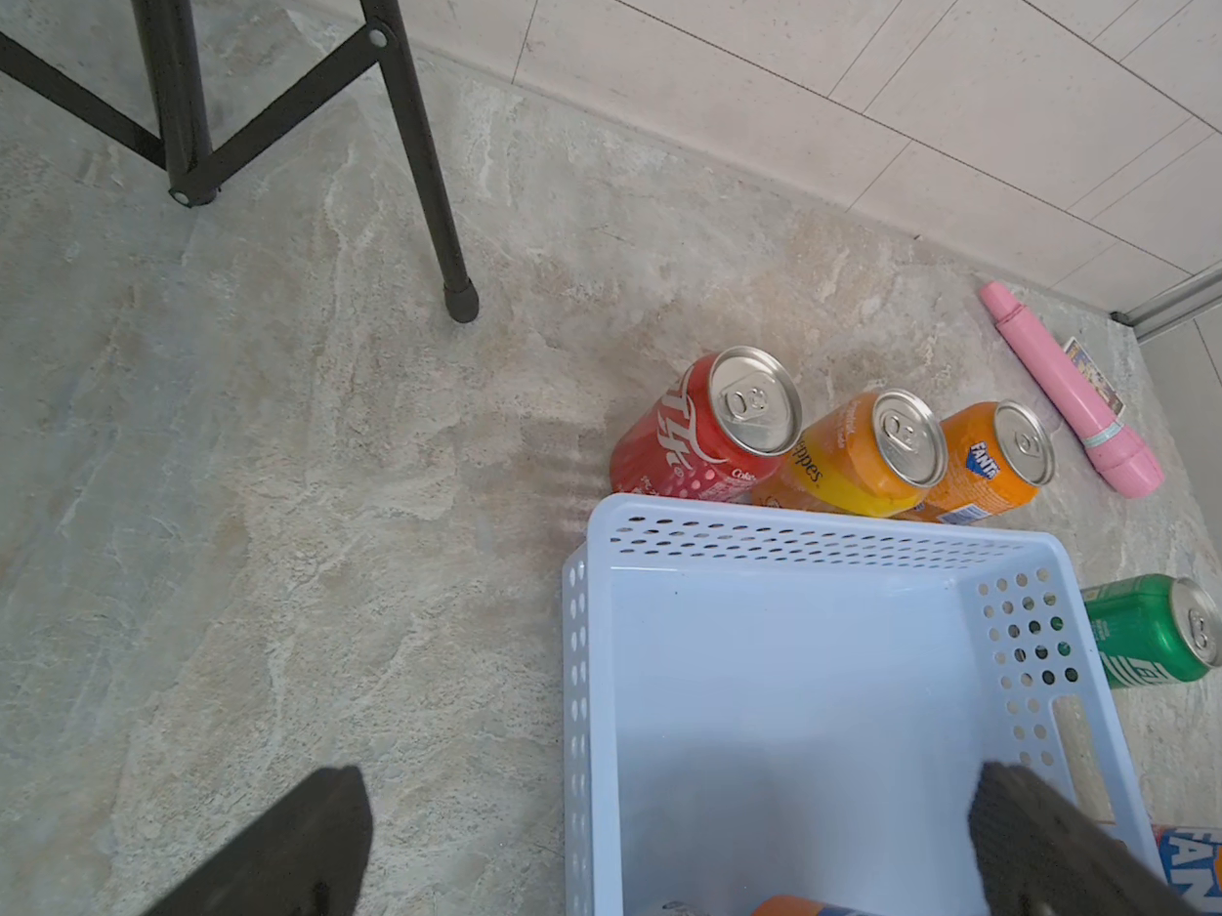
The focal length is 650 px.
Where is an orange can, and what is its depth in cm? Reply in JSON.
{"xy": [867, 462], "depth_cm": 33.8}
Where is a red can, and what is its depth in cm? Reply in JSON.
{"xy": [717, 433], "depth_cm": 29.8}
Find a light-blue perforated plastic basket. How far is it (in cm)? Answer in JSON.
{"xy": [809, 665], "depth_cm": 39.6}
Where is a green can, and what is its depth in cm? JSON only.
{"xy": [1154, 616], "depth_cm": 40.5}
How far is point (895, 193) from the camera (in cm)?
62.1
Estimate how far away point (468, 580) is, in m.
0.326
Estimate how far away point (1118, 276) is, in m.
0.756
